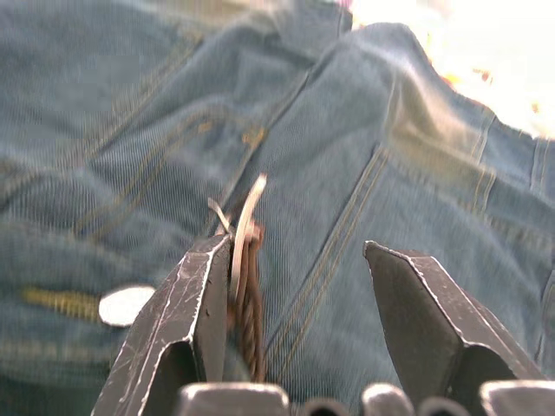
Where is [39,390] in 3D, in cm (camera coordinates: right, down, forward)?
(-6.9, 5.2, 9.6)

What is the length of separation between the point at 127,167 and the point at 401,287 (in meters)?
0.129

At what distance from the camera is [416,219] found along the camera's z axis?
222 millimetres

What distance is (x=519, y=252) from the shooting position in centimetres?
24.5

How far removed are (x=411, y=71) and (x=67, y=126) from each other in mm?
276

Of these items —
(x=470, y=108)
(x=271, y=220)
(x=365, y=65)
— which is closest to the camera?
(x=271, y=220)

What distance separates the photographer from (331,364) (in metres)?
0.143

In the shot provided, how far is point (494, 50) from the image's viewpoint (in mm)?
433

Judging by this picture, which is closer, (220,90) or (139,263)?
(139,263)

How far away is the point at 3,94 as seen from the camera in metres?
0.154

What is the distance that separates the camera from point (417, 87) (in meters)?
0.302

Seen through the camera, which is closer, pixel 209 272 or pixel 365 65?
pixel 209 272

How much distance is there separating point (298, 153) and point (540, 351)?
0.183m

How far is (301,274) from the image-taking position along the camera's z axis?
16.2cm

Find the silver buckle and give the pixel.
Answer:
(244, 222)

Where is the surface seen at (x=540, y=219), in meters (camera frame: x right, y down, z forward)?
(0.214, 0.008, 0.277)

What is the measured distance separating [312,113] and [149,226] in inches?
5.18

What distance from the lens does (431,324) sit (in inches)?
2.70
